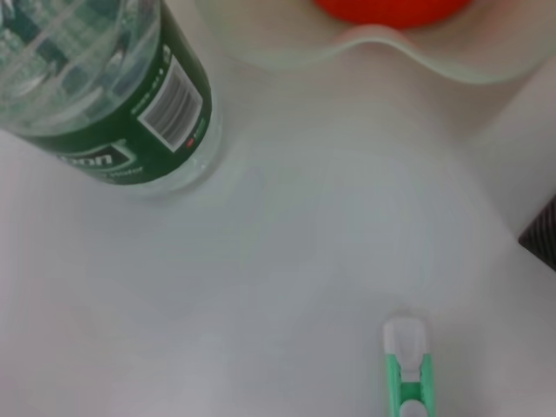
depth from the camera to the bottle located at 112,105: 0.133 meters
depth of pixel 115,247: 0.210 meters
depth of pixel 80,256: 0.211 meters
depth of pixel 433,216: 0.200 meters
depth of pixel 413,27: 0.205 meters
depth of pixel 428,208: 0.200 meters
